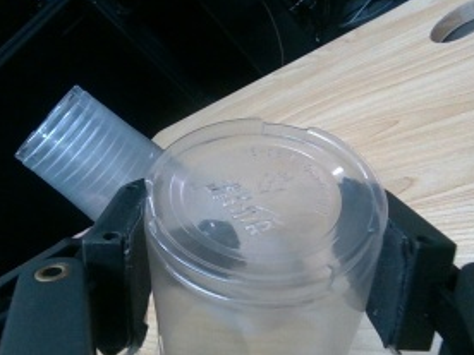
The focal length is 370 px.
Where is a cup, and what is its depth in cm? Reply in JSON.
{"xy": [85, 151], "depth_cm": 18.8}
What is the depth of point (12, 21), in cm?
124.4
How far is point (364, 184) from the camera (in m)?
0.085
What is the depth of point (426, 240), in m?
0.073
